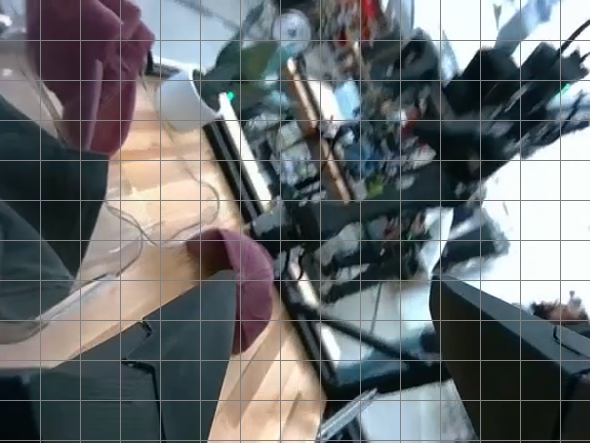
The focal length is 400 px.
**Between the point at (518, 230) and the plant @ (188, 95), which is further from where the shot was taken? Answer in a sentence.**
The point at (518, 230) sits farther back.

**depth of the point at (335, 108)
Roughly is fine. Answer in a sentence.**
I'd estimate 2232 mm.

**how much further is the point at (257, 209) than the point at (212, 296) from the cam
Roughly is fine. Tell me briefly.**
About 769 mm further away.

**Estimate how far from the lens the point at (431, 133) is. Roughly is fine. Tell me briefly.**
Approximately 422 mm.

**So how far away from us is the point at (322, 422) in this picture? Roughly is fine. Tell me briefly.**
Somewhere near 816 mm.

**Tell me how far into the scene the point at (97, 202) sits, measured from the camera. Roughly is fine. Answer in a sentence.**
The depth is 361 mm.

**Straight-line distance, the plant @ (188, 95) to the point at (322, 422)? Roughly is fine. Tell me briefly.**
Around 683 mm.

